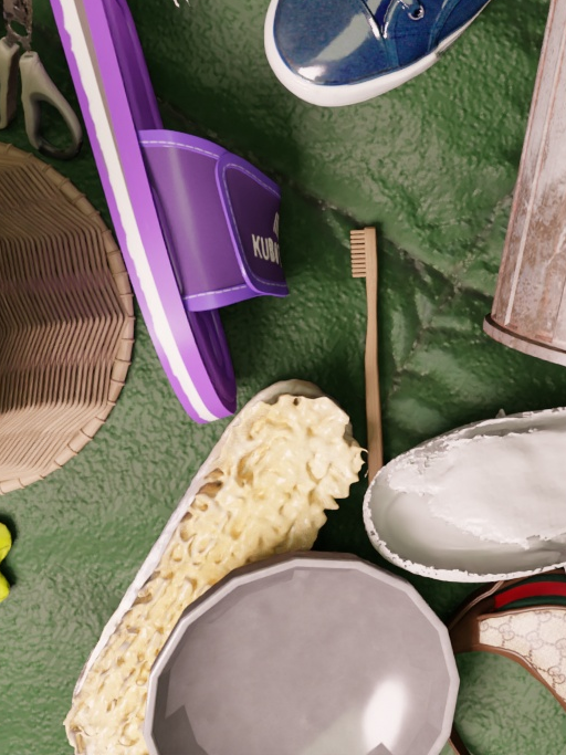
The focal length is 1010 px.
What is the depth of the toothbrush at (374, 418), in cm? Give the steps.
Opposite edges: (362, 228), (370, 481)
Real size across the line of sight ≈ 15.5 cm
Size in the image = √((370 − 362)² + (481 − 228)²) = 253 px
Depth = focal length × real size ÷ size in the image = 1010 × 15.5 ÷ 253 = 61.9 cm
